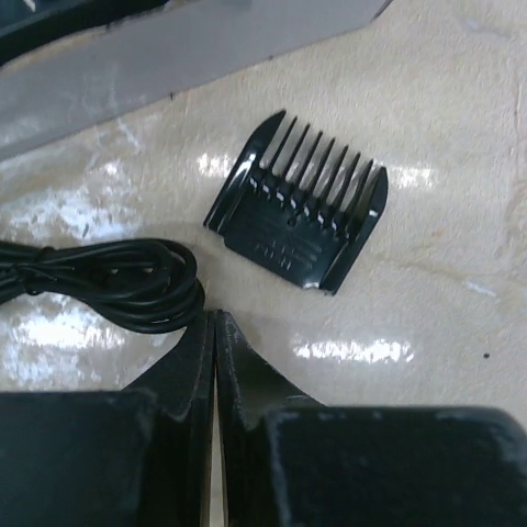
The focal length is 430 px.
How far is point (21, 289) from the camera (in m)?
0.14
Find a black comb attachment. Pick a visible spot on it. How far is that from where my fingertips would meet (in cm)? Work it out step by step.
Where the fingertips would meet: pixel (215, 322), depth ≈ 14.9 cm
Black comb attachment: pixel (302, 220), depth ≈ 13.8 cm
Forward = object depth - fingertip depth = 13.8 - 14.9 = -1.1 cm
Right of the fingertips ≈ 2.8 cm
Down from the fingertips ≈ -3.4 cm
Distance = √(forward² + right² + down²) = √((-1.1)² + 2.8² + (-3.4)²) = 4.5 cm
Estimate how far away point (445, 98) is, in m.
0.14
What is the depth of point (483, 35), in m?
0.14
